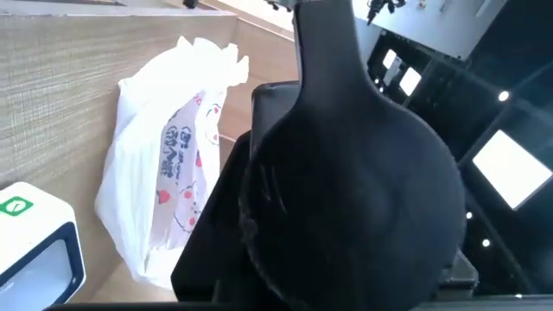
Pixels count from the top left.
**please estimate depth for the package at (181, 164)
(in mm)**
That's 490 millimeters.

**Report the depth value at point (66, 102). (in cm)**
Around 25.8 centimeters.

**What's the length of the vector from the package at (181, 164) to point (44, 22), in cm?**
They're about 30.7 centimeters apart.

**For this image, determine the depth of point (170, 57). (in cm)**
Estimated at 34.4 centimeters.

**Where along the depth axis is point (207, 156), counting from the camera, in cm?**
Looks like 44.0 centimeters.

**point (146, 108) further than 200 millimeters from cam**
Yes.

